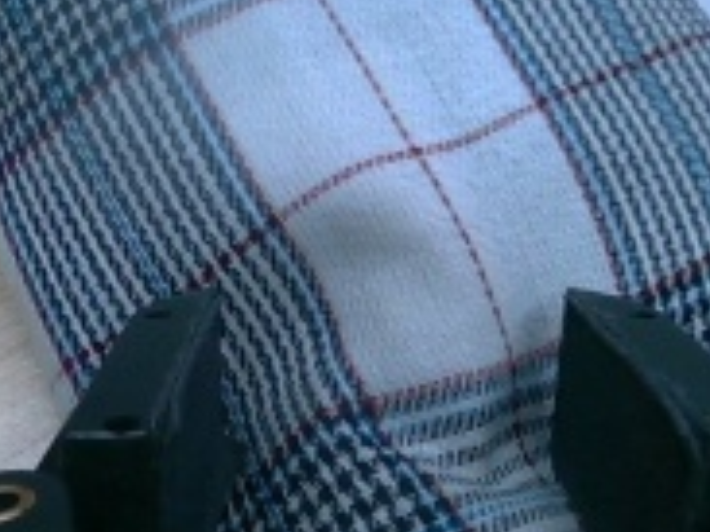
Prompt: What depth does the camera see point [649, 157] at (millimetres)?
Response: 133 millimetres

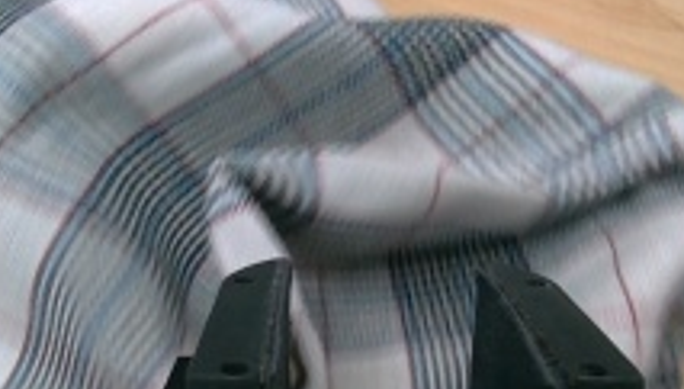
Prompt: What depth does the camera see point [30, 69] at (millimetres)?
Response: 167 millimetres

